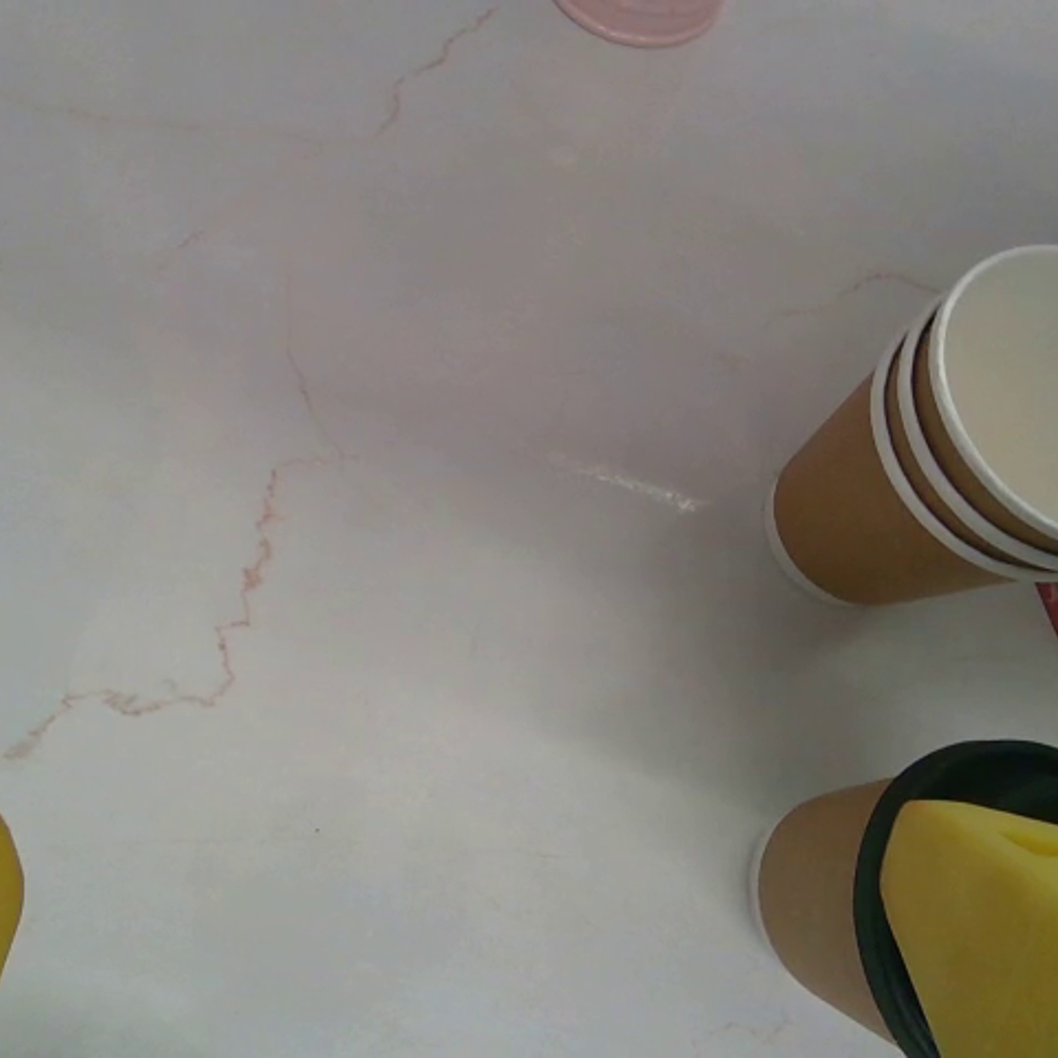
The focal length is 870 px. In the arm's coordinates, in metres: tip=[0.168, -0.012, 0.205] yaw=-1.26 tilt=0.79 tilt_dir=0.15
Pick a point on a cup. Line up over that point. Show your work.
Cup: at (814, 887)
Going straight down, the gripper lands at: (356, 835)
Error right in the image: about 0.126 m
Error up in the image: about -0.015 m
Image right, in the arm's axes = (cos(yaw), sin(yaw)) = (cos(-1.26), sin(-1.26)) = (0.306, -0.952)
Image up, in the arm's axes = (-sin(yaw), cos(yaw)) = (0.952, 0.306)
Move = error right * image right + error up * image up = 0.126 * (0.306, -0.952) + (-0.015) * (0.952, 0.306) = (0.024, -0.125) m
Goal = tip + move = (0.168, -0.012) + (0.024, -0.125) = (0.192, -0.137) m
Length of the move = sqrt(0.024^2 + (-0.125)^2) = 0.127 m
Lined up already (within 0.02 m)? 0.127 >= 0.02, so no
